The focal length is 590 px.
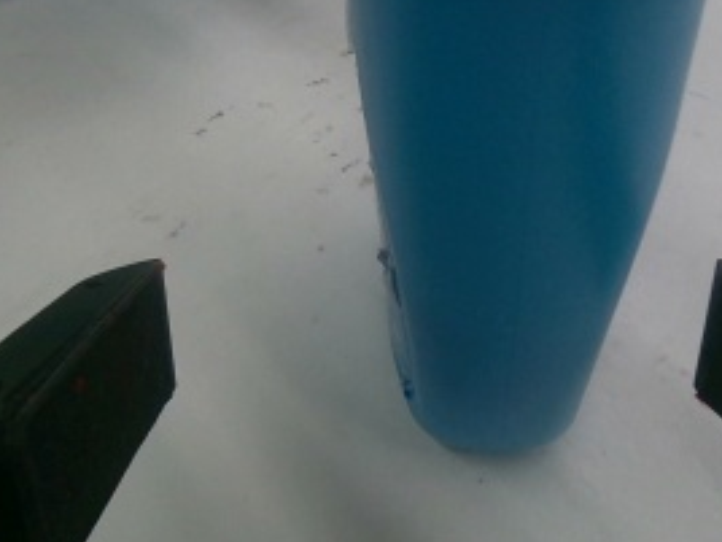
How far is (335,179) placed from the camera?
266 millimetres

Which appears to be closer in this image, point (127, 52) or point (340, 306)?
point (340, 306)

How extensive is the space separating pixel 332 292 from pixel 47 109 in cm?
21.8

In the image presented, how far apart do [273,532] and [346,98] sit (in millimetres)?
203

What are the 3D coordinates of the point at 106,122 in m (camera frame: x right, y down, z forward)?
(-0.137, -0.080, 0.316)

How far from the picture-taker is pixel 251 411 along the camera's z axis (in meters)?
0.213

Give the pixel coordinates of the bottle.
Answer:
[523, 182]

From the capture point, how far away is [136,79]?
0.333m

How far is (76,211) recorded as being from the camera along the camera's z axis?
282mm

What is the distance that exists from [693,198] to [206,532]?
8.78 inches

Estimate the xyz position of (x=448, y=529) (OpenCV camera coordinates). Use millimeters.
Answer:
(27, 80, 182)

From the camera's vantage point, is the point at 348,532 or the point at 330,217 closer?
the point at 348,532

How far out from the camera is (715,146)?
24.7 centimetres

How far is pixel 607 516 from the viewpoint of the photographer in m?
0.177

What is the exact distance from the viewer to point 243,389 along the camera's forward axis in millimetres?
218

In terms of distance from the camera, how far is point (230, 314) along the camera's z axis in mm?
236

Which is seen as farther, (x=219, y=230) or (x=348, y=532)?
(x=219, y=230)

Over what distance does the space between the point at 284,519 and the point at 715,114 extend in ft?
0.811
